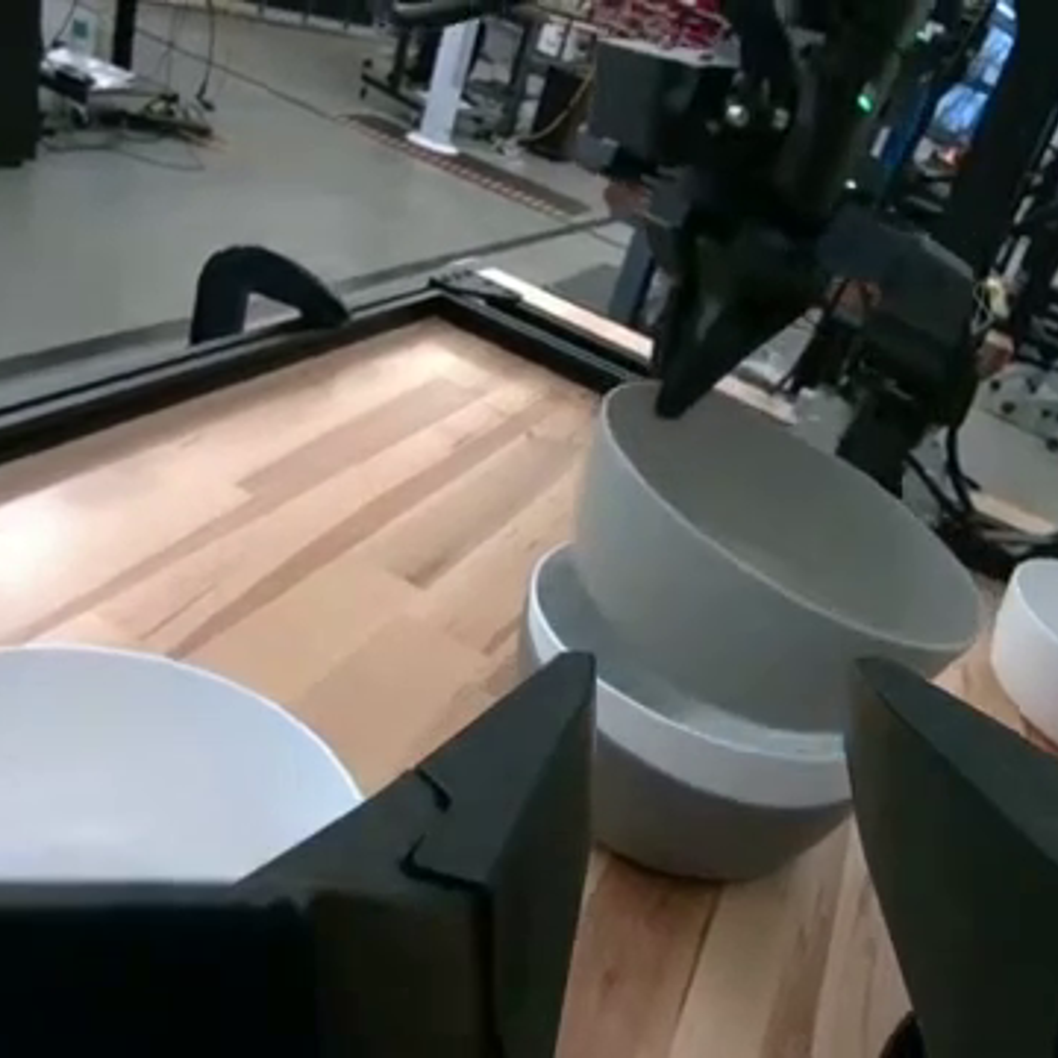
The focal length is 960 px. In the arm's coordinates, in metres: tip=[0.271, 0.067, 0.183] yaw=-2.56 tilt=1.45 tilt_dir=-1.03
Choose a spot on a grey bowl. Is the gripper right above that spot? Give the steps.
Grey bowl: pixel (718, 792)
Going straight down, the gripper lands: below the picture
Offset right in the picture: about 0.062 m
Offset up in the picture: about 0.153 m
Picture right, in the arm's axes = (cos(yaw), sin(yaw)) = (cos(-2.56), sin(-2.56)) = (-0.836, -0.549)
Picture up, in the arm's axes = (-sin(yaw), cos(yaw)) = (0.549, -0.836)
Move = offset right * picture right + offset up * picture up = 0.062 * (-0.836, -0.549) + 0.153 * (0.549, -0.836) = (0.032, -0.162) m
Goal = tip + move = (0.271, 0.067) + (0.032, -0.162) = (0.303, -0.095) m
Distance to move = sqrt(0.032^2 + (-0.162)^2) = 0.165 m
Lined up (within 0.02 m)? 0.165 >= 0.02, so no
